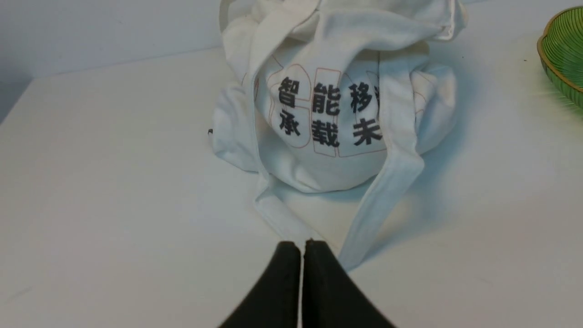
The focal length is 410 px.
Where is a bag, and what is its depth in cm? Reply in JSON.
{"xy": [337, 110], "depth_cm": 26.9}
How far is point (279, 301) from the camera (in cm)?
8.3
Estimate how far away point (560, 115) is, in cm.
38.0
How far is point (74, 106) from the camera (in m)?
0.486
